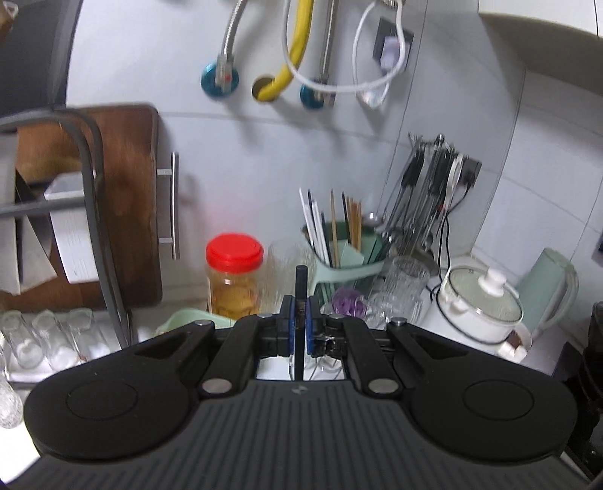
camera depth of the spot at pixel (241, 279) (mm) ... 443
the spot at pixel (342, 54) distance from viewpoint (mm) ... 431
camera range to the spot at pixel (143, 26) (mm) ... 268
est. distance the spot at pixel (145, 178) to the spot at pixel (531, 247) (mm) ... 1199
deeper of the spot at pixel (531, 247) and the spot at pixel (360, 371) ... spot at pixel (531, 247)
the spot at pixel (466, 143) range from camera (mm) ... 715
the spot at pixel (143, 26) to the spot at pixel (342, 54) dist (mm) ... 341
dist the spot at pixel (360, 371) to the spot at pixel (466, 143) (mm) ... 872
